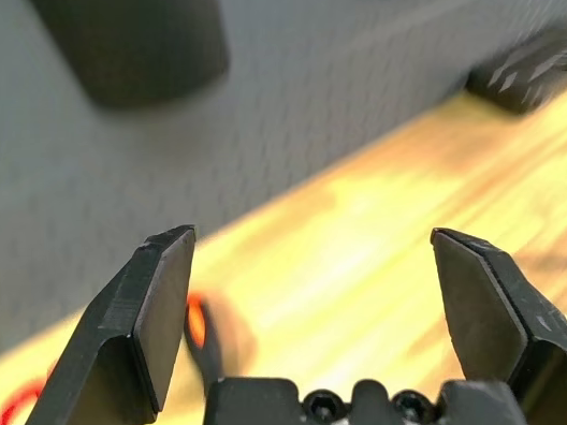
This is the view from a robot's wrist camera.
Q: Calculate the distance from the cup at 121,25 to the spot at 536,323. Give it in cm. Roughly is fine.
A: 14 centimeters.
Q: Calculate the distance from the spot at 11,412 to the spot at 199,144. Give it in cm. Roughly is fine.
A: 22 centimeters.
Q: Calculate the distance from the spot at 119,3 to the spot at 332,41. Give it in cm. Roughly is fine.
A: 23 centimeters.
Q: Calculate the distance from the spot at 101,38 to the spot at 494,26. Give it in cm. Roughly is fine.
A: 46 centimeters.
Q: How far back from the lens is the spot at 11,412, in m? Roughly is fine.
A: 0.28 meters.
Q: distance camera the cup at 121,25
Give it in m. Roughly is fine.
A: 0.14 meters.
